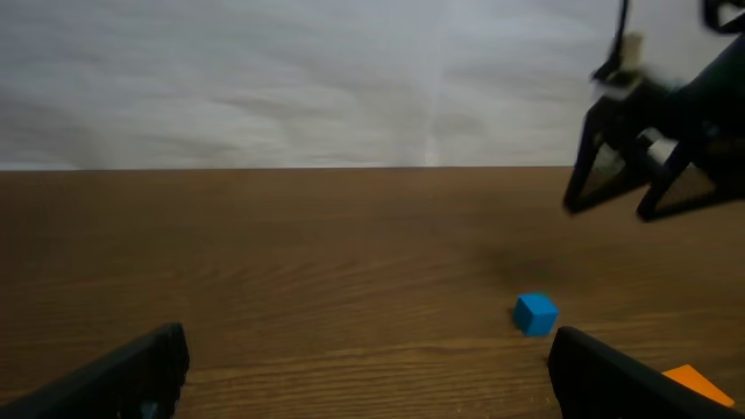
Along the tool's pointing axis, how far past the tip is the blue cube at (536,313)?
0.197 m
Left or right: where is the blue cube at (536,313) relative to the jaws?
right
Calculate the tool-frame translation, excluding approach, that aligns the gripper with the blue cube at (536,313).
right: 0.141 m, then down: 0.158 m
